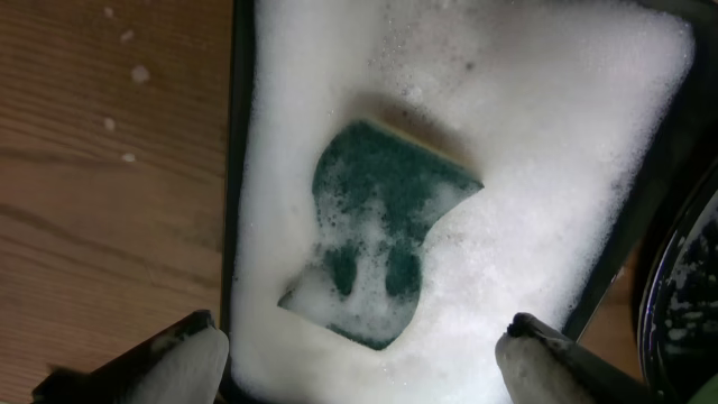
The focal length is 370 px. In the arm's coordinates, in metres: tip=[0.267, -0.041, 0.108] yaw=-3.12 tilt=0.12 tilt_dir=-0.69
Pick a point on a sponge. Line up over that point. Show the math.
Sponge: pixel (381, 229)
Going straight down, the gripper lands at: (378, 195)
Gap right in the image ≈ 0.003 m
Gap up in the image ≈ -0.020 m
Image right, in the arm's axes = (cos(yaw), sin(yaw)) = (cos(-3.12), sin(-3.12)) = (-1.000, -0.022)
Image up, in the arm's axes = (-sin(yaw), cos(yaw)) = (0.022, -1.000)
Move = gap right · image right + gap up · image up = 0.003 · (-1.000, -0.022) + (-0.020) · (0.022, -1.000) = (-0.003, 0.020) m
Goal = tip + move = (0.267, -0.041) + (-0.003, 0.020) = (0.264, -0.021) m
Distance to move = √((-0.003)² + 0.020²) = 0.02022 m
Already lined up (within 0.02 m)? 0.02022 ≥ 0.02, so no
